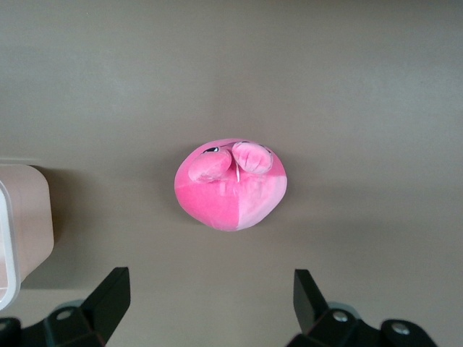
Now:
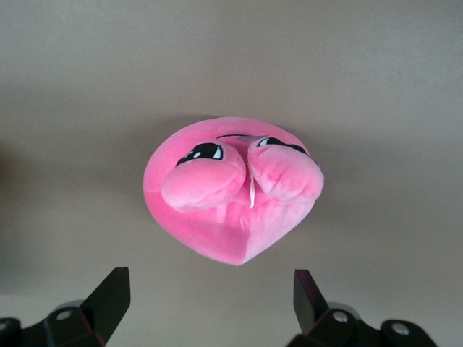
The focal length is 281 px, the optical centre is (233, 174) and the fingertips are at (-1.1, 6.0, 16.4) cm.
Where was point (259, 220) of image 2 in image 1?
[244, 189]
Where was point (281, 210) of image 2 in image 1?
[257, 184]
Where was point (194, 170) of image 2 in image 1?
[204, 156]
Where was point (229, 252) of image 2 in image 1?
[229, 214]
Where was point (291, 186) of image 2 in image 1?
[253, 160]
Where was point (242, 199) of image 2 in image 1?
[233, 177]
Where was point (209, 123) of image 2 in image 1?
[212, 142]
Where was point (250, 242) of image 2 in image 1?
[240, 203]
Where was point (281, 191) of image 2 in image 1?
[249, 164]
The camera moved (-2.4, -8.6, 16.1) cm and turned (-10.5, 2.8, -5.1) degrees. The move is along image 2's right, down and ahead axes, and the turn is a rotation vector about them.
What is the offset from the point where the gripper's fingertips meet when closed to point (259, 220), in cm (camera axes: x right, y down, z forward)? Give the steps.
Match in image 1: (244, 189)
Lens distortion: small
With the camera's turn undone = (244, 189) rotated by (10.5, -2.8, 5.1) degrees = (231, 138)
Parallax in y = 138 − 220 = -82 px
Pixels from centre = 138 − 174 = -36 px
Depth = (focal length × move down − pixels from centre × move ahead) ÷ parallax = (281 × (-8.6) − (-36) × 16.1) ÷ (-82) = (-2416.6 − (-579.6)) ÷ (-82) = -1837 ÷ (-82) = 22.4 cm
Right of the camera = (x − centre x) × depth ÷ focal length = (259 − 233) × 22.4 ÷ 281 = 2.1 cm
Down from the camera = (y − centre y) × depth ÷ focal length = (220 − 174) × 22.4 ÷ 281 = 3.7 cm
From the fingertips = (right, down, depth) − fingertips = (2.1, 3.7, 22.4) − (-1.1, 6.0, 16.4) = (3.2, -2.3, 6.0) cm
Between the fingers? no
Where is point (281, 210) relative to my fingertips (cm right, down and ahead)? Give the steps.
Match in image 1: (257, 184)
Lens distortion: small
With the camera's turn undone = (257, 184) rotated by (10.5, -2.8, 5.1) degrees = (245, 134)
Parallax in y = 134 − 210 = -76 px
Pixels from centre = 134 − 174 = -40 px
Depth = (focal length × move down − pixels from centre × move ahead) ÷ parallax = (281 × (-8.6) − (-40) × 16.1) ÷ (-76) = (-2416.6 − (-644)) ÷ (-76) = -1772.6 ÷ (-76) = 23.3 cm
Right of the camera = (x − centre x) × depth ÷ focal length = (281 − 233) × 23.3 ÷ 281 = 4.0 cm
Down from the camera = (y − centre y) × depth ÷ focal length = (210 − 174) × 23.3 ÷ 281 = 3.0 cm
From the fingertips = (right, down, depth) − fingertips = (4.0, 3.0, 23.3) − (-1.1, 6.0, 16.4) = (5.1, -3.0, 6.9) cm
Between the fingers? no
